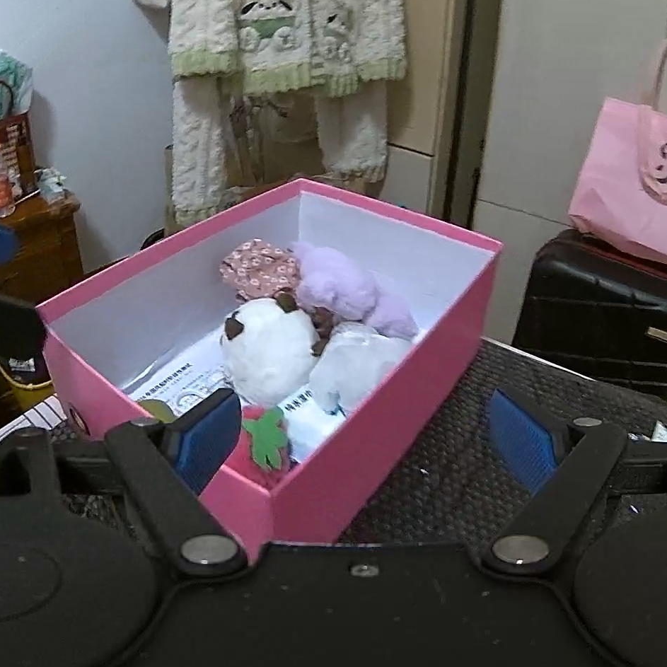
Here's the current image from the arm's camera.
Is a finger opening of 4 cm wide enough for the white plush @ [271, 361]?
no
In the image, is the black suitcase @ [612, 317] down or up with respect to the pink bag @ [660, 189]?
down
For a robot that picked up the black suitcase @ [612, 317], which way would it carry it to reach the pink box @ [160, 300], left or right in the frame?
left
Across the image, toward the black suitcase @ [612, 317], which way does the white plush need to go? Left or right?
right
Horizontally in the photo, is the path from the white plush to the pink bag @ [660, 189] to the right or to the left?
right
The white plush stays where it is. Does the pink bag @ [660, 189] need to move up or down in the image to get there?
down
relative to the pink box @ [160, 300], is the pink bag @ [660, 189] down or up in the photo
up
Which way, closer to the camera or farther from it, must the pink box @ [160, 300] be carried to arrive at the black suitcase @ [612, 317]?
farther
